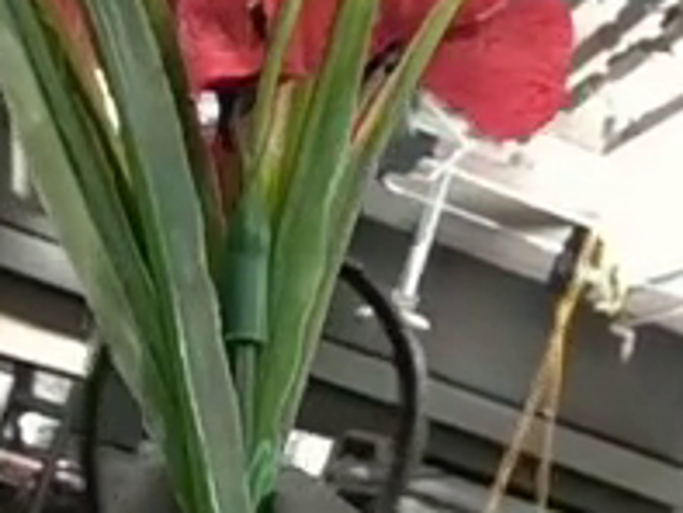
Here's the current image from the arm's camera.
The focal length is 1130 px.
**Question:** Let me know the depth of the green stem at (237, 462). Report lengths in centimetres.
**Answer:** 9.3 cm from the camera.

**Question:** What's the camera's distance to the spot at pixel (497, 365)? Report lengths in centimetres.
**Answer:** Depth: 481.6 cm.

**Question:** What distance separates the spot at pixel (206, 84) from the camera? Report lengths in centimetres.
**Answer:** About 10.1 cm.

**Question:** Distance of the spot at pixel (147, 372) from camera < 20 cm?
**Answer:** yep

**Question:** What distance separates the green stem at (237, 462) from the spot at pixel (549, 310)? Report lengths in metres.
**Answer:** It's about 4.871 m.

